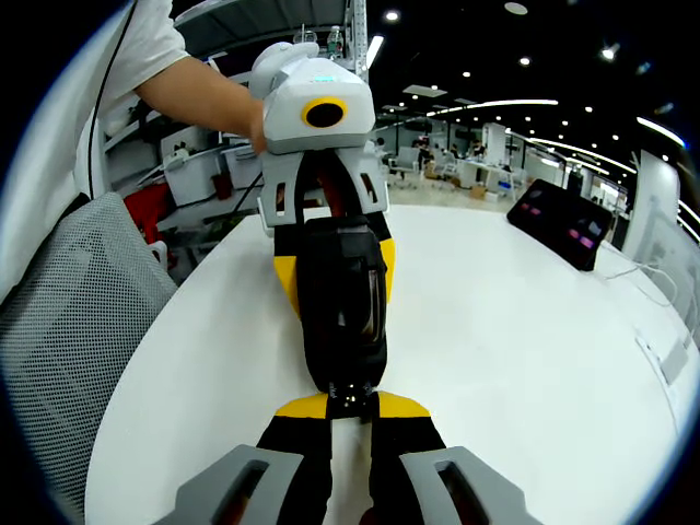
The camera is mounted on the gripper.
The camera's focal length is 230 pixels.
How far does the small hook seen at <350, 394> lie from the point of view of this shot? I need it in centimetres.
11.8 centimetres
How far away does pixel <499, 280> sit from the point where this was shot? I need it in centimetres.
24.5 centimetres
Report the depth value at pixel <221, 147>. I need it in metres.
0.942 metres
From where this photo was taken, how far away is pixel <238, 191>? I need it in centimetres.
110.3 centimetres
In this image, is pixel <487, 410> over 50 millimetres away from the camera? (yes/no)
yes
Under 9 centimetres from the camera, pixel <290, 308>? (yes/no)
no
